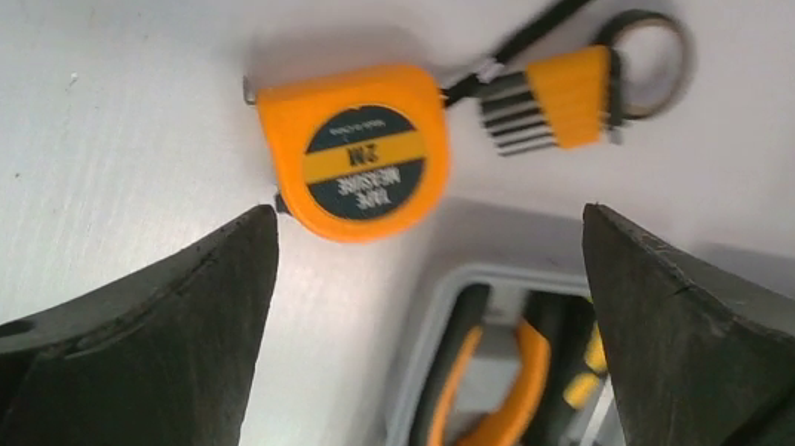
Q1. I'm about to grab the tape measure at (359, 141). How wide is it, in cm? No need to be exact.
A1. 6 cm

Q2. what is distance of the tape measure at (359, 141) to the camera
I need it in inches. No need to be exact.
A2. 7 in

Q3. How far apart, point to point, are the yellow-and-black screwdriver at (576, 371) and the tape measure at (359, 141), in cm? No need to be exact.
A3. 14 cm

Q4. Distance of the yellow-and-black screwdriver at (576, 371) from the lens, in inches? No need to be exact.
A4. 9 in

